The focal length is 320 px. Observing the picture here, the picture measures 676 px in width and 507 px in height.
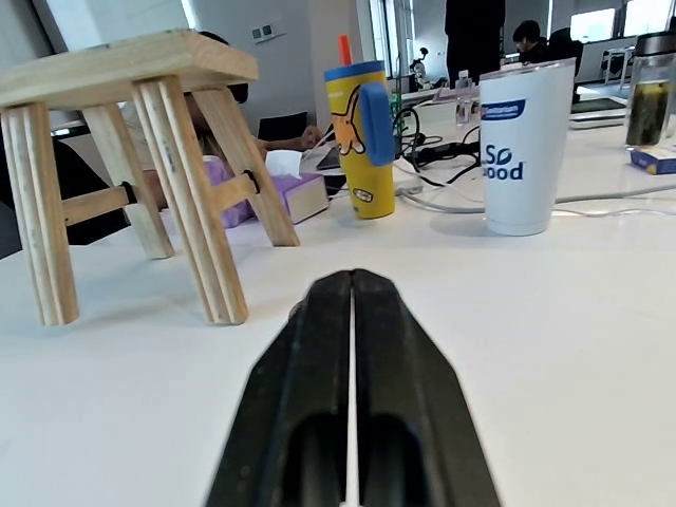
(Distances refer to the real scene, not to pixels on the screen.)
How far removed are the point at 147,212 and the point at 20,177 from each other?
0.16 meters

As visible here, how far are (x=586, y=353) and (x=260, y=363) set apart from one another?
0.23 metres

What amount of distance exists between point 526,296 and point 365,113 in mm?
289

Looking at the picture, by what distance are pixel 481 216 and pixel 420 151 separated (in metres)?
0.36

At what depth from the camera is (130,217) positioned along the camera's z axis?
1.457 ft

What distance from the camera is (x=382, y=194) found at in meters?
0.48

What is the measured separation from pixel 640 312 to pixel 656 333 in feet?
0.08

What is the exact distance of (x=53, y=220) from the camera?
291mm

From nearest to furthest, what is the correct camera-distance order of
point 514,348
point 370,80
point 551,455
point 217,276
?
1. point 551,455
2. point 514,348
3. point 217,276
4. point 370,80

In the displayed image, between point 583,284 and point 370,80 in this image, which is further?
point 370,80

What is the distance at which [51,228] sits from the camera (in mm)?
290

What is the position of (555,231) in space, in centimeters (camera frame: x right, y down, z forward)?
(23.5, -4.1, 35.7)

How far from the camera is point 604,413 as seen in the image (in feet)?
0.56

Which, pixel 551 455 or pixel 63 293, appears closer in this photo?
pixel 551 455

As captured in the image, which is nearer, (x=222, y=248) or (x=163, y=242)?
(x=222, y=248)

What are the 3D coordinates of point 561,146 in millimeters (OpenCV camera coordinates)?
(217, -122, 318)

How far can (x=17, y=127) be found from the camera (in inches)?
10.48

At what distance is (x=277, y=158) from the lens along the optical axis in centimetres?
56.3

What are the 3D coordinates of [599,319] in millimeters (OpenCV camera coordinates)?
(185, 37, 231)

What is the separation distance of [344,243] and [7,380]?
14.42 inches

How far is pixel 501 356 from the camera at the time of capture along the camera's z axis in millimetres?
217

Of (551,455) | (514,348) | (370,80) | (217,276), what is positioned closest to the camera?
(551,455)

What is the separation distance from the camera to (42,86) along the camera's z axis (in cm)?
24.2
